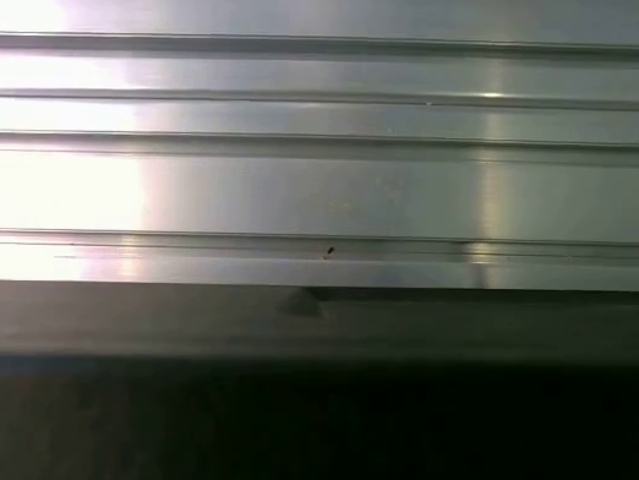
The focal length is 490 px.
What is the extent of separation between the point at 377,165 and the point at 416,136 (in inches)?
0.76

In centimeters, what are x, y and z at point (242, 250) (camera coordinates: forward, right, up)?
(20.0, -3.2, -0.4)

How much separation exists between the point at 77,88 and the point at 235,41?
2.54 inches

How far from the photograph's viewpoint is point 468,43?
0.189 meters

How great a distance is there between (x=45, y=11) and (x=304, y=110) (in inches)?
4.28

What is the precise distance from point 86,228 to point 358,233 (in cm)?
11.1

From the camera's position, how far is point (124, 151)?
0.192 m

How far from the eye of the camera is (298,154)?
198 millimetres

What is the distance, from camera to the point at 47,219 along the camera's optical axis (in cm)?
19.1

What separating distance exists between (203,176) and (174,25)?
59 millimetres

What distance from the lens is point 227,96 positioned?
0.191 metres

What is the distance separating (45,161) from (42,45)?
0.147 ft

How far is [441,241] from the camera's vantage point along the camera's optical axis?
0.203m

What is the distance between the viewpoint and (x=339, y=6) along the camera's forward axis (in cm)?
19.0

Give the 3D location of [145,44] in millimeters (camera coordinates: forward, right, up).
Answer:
(190, -68, 76)

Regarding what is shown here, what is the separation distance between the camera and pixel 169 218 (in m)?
0.197

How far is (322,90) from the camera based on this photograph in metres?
0.191

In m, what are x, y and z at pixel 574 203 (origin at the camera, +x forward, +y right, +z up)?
(0.204, 0.106, 0.015)
